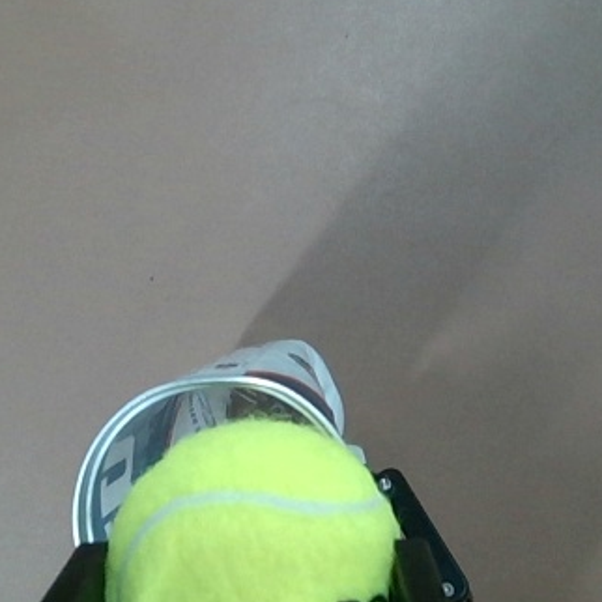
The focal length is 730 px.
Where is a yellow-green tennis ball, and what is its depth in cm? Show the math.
Pixel: (251, 546)
Endpoints: (107, 587), (389, 587)
Size in the image = 389 − 107 = 282 px
Actual size ≈ 5.5 cm
Distance from the camera = focal length × actual size ÷ size in the image = 730 × 5.5 ÷ 282 = 14.2 cm
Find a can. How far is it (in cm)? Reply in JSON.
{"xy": [281, 380], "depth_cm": 19.7}
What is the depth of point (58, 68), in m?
0.387
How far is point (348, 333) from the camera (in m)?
0.392
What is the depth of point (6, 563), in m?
0.394
